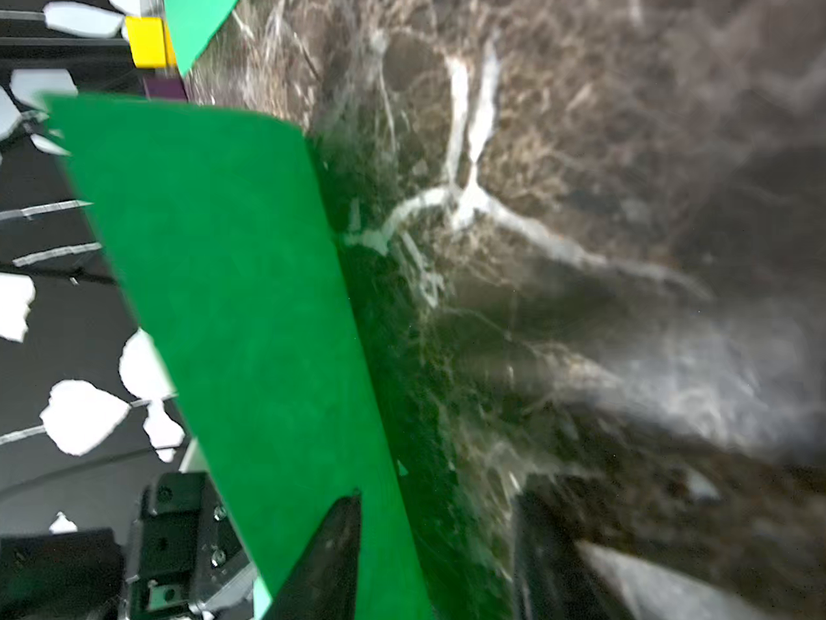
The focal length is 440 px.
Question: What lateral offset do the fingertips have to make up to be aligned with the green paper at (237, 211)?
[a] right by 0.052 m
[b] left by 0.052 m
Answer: b

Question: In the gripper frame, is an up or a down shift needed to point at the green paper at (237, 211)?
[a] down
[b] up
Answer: b

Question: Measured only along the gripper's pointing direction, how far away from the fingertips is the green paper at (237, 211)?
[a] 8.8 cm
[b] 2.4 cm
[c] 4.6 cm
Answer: c

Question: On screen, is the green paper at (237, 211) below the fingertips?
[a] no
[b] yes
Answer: a

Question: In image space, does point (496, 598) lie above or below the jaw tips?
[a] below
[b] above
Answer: a

